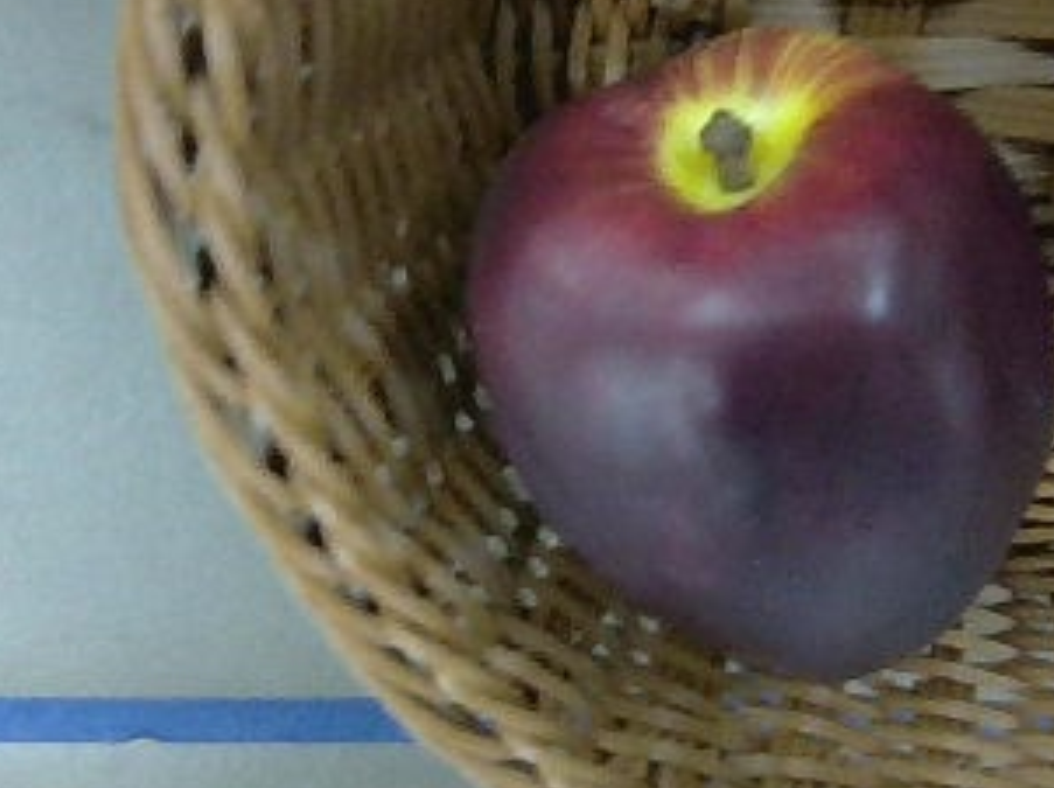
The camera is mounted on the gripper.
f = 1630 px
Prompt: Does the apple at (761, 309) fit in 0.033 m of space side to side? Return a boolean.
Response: False

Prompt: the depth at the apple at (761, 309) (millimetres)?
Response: 188

